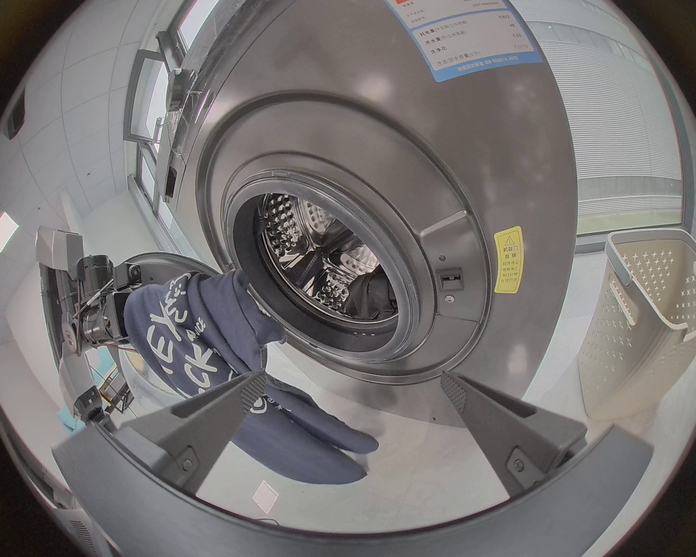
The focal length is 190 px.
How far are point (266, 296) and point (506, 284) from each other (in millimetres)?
377

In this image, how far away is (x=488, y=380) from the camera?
189 millimetres

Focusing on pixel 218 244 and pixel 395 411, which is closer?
pixel 218 244

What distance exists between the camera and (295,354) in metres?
0.46

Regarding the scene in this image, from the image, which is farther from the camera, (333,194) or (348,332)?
(348,332)

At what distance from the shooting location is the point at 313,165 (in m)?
0.14

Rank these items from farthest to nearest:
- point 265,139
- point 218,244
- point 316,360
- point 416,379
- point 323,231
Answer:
point 323,231 → point 316,360 → point 218,244 → point 416,379 → point 265,139

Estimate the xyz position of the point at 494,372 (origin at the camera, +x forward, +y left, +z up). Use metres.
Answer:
(0.177, -0.178, -0.116)

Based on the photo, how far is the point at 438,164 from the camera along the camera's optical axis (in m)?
0.10

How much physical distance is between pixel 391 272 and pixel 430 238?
48 mm

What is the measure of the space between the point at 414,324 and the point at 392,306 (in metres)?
0.19

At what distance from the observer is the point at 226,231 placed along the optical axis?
263 millimetres

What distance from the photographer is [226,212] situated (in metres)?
0.23

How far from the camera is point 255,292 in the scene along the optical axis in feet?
1.14

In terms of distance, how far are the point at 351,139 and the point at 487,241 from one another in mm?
117

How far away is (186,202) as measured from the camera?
26.4 centimetres

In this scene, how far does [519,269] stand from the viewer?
0.10 metres

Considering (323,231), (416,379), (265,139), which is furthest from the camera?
(323,231)

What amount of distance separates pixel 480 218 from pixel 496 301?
0.238 ft

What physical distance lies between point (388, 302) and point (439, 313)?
0.21 metres

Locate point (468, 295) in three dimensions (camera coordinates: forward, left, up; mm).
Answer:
(144, -103, -16)

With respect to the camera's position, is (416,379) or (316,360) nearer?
(416,379)

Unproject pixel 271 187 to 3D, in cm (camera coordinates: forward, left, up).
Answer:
(16.7, 7.5, 8.8)
